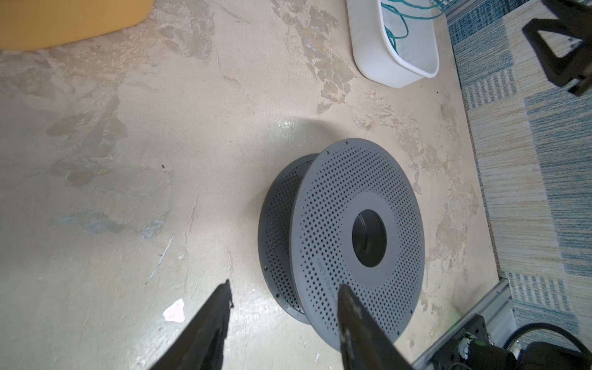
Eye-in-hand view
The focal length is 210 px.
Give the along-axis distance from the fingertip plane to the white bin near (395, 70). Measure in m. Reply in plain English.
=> 0.297 m forward.
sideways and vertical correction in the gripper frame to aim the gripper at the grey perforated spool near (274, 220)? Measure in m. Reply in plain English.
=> Shift 0.009 m left and 0.055 m down.
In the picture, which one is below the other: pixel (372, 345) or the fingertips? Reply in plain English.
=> In the picture, pixel (372, 345) is below the fingertips.
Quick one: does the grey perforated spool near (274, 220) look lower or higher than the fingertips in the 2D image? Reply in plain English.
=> In the 2D image, the grey perforated spool near (274, 220) appears higher than the fingertips.
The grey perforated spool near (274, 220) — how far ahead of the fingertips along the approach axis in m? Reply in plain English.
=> 0.127 m more.
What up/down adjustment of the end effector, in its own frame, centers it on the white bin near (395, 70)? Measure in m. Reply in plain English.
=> Move 0.085 m up.
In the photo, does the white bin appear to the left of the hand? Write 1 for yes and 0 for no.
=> 0
